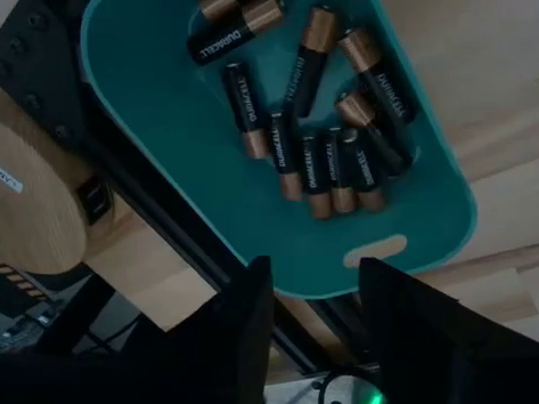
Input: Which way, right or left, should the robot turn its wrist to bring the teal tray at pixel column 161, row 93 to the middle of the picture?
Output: Left
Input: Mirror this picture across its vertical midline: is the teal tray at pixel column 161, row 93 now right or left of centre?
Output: Right
